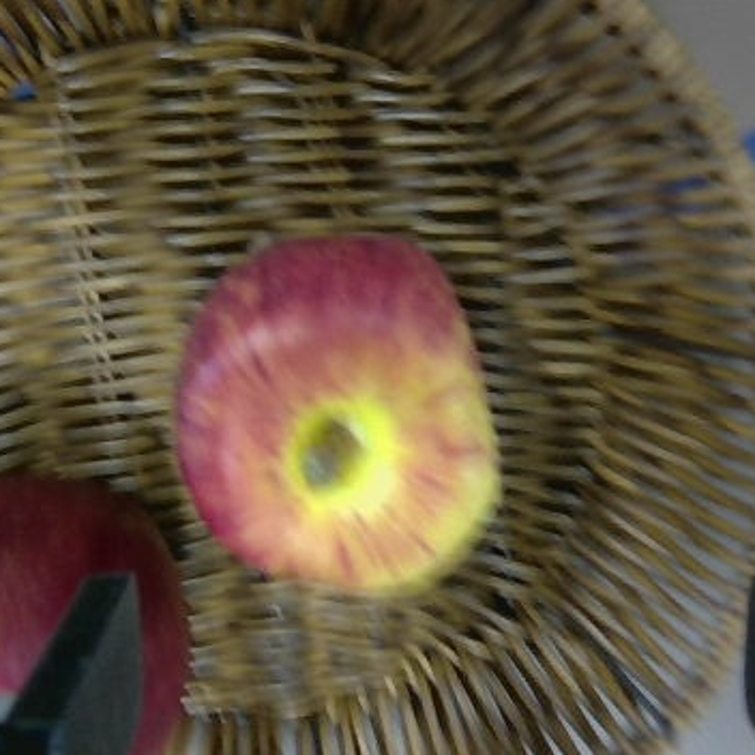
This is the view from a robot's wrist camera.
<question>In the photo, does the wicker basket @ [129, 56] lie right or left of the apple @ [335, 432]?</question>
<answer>left</answer>
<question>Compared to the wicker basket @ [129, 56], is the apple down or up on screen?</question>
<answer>down</answer>
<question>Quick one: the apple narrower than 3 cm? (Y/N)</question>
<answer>N</answer>
